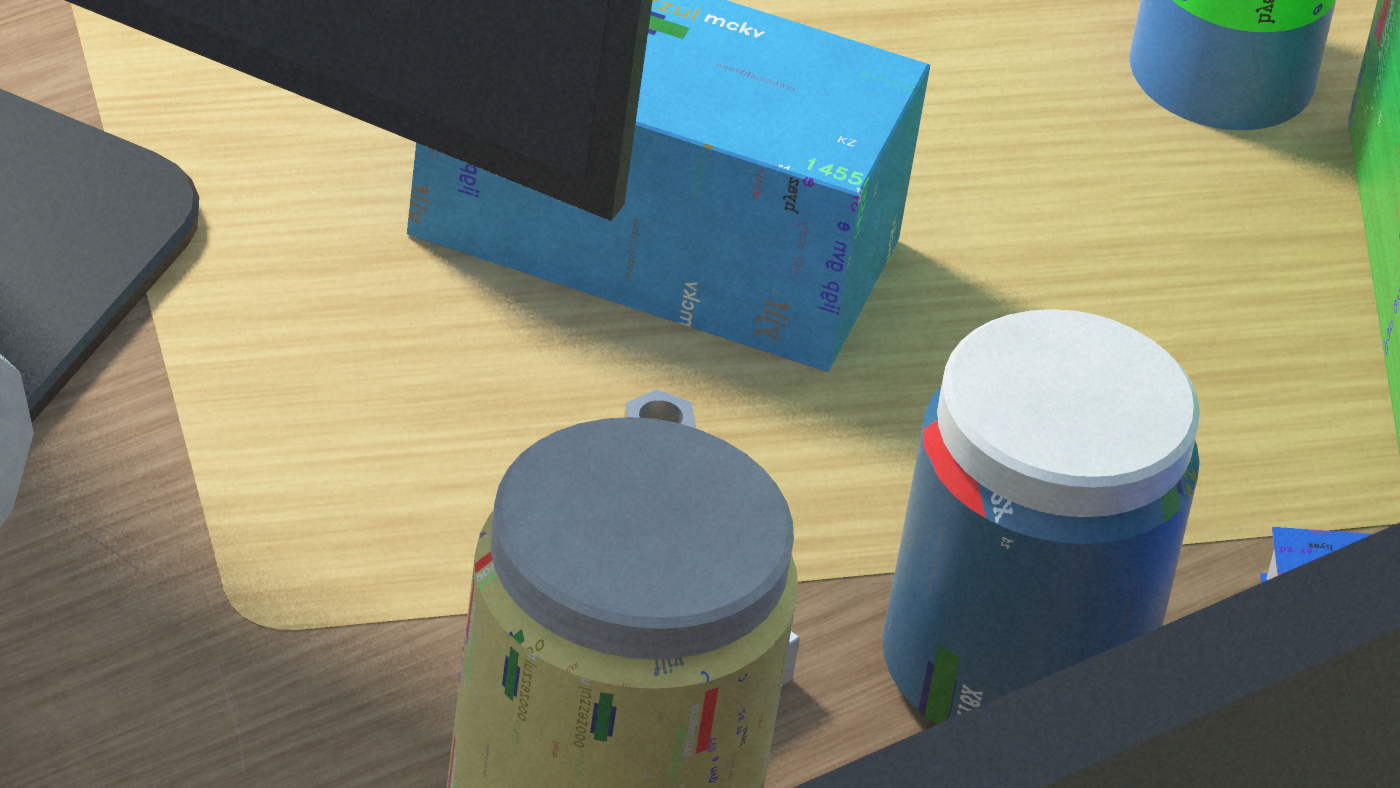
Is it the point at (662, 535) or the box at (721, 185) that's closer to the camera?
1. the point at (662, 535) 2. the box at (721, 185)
1
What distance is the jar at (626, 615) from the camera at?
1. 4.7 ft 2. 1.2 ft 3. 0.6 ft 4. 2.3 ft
1
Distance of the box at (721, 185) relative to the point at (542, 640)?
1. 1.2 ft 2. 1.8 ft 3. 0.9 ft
3
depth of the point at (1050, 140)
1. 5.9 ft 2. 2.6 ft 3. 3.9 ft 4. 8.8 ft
1
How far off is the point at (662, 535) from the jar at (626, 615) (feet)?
0.1 ft
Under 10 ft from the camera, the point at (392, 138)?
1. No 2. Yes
2
